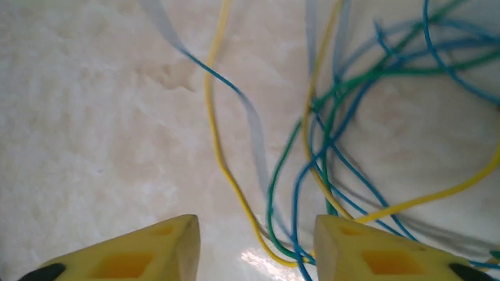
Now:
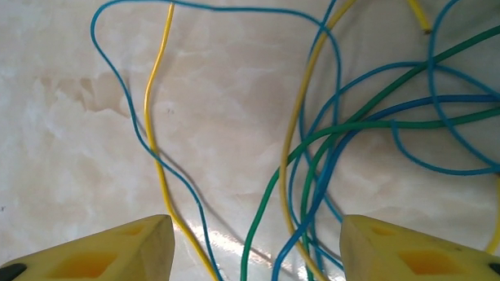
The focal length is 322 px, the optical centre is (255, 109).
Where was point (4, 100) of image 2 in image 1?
[110, 88]
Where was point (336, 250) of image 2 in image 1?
[354, 190]
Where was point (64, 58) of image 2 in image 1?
[152, 52]
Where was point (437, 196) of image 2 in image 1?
[444, 136]
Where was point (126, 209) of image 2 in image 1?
[188, 165]
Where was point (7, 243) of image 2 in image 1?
[101, 198]
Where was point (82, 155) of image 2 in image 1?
[159, 124]
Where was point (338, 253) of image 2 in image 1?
[356, 193]
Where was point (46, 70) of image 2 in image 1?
[140, 62]
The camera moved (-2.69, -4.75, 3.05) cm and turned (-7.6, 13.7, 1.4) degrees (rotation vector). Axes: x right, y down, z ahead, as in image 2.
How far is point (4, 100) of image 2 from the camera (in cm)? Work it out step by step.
In image 1: (110, 88)
Lens distortion: small
Without the rotation = (110, 88) rotated by (7.6, -13.7, -1.4) degrees = (-1, 43)
Disparity in y = 43 − 100 = -57 px
Pixels from centre = 43 − 109 = -66 px
Depth = (focal length × move down − pixels from centre × move ahead) / disparity = (322 × (-4.75) − (-66) × 3.05) / (-57) = (-1529.5 − (-201.3)) / (-57) = -1328.2 / (-57) = 23.3 cm
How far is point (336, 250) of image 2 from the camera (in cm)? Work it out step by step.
In image 1: (354, 190)
Lens distortion: small
Without the rotation = (354, 190) rotated by (7.6, -13.7, -1.4) degrees = (274, 142)
Disparity in y = 142 − 250 = -108 px
Pixels from centre = 142 − 109 = 33 px
Depth = (focal length × move down − pixels from centre × move ahead) / disparity = (322 × (-4.75) − 33 × 3.05) / (-108) = (-1529.5 − 100.65) / (-108) = -1630.15 / (-108) = 15.1 cm
